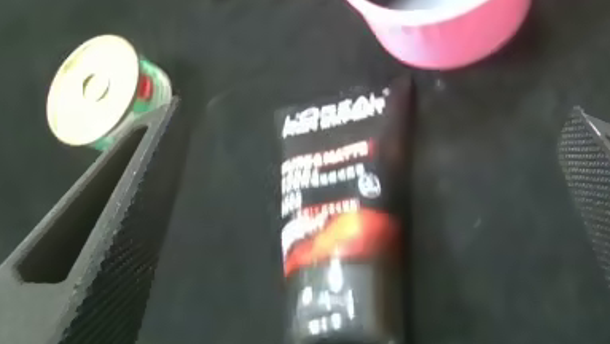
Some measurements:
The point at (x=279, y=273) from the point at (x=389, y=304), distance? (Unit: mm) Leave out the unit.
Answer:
76
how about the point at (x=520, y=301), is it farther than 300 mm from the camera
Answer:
No.
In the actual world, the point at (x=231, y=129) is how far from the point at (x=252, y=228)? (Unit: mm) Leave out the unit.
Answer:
60
